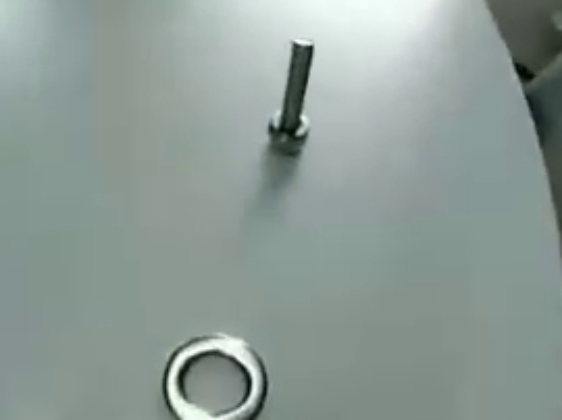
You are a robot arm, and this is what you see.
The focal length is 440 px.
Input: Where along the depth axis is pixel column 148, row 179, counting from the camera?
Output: About 0.193 m.
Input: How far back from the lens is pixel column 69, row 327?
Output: About 0.143 m.
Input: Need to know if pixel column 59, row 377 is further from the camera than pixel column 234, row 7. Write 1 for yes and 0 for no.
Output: 0
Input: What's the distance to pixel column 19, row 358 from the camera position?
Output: About 0.131 m.
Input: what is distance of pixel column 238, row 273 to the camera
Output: About 0.169 m.
